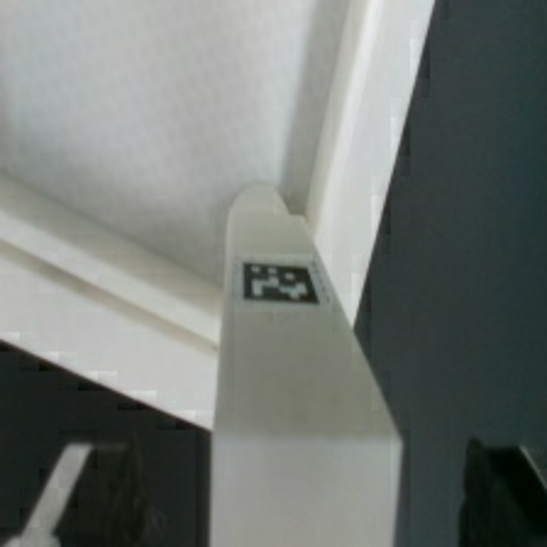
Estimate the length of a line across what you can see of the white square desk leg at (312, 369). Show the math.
Physical span ~ 3.0 cm
Opposite edges: (220, 366), (369, 371)
Span in the image = sqrt((369 - 220)**2 + (371 - 366)**2) = 149 px
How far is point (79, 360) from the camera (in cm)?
16.0
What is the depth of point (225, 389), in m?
0.072
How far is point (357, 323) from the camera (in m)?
0.209
